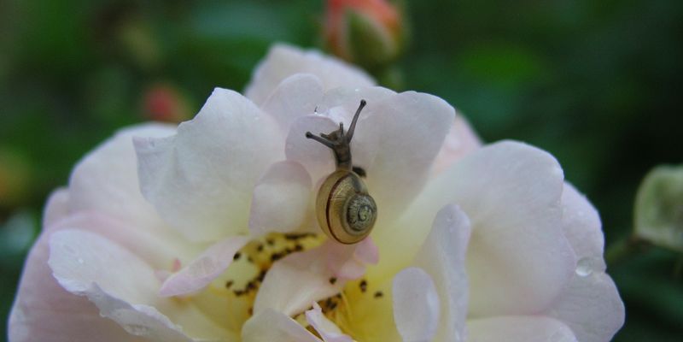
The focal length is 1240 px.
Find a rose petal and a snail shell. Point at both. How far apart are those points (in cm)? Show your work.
Rose petal: pixel (499, 227), depth ≈ 15.8 cm
Snail shell: pixel (345, 207), depth ≈ 14.9 cm
Gap in the image plane ≈ 2.0 cm
Depth gap = 15.8 − 14.9 = 0.9 cm
Straight-line distance = √(gap in the image plane² + depth gap²) = √(2.0² + 0.9²) = 2.2 cm
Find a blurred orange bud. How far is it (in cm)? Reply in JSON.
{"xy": [166, 104], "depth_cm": 25.0}
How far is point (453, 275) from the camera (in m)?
0.143
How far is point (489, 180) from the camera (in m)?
0.159
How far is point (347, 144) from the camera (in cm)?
15.5
